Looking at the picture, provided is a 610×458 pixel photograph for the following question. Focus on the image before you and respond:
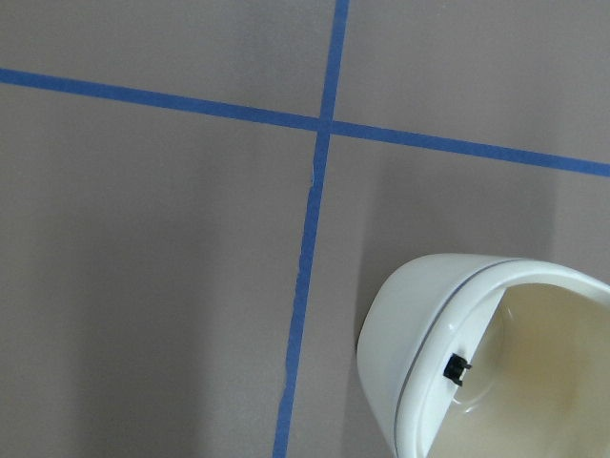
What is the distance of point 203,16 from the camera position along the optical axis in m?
0.32

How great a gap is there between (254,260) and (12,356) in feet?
0.60

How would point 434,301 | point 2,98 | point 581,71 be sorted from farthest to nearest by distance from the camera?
point 581,71, point 2,98, point 434,301

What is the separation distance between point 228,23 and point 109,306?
0.22 m

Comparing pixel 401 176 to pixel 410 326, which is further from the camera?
pixel 401 176

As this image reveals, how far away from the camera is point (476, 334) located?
213 millimetres

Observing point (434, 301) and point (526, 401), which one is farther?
point (526, 401)

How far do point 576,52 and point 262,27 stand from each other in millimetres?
244

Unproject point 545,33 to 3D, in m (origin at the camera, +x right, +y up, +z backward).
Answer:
(0.186, 0.150, -0.341)

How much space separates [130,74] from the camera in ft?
1.03

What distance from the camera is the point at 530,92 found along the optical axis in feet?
1.11

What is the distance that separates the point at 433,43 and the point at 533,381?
254 mm

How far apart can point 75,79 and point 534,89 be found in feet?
1.12

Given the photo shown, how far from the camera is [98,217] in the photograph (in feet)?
1.03

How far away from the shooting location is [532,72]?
0.34 meters

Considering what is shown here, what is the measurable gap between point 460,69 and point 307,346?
23.9cm

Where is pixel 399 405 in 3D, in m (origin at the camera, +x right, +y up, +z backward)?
(0.044, -0.083, -0.206)

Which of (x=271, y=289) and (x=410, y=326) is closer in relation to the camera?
(x=410, y=326)

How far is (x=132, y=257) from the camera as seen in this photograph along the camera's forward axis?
316mm

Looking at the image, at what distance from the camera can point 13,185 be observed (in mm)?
308

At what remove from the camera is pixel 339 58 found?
32.7 centimetres

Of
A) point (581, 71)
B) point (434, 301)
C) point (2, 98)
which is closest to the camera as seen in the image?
point (434, 301)

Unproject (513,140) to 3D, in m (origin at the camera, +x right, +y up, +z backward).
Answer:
(0.159, 0.067, -0.339)
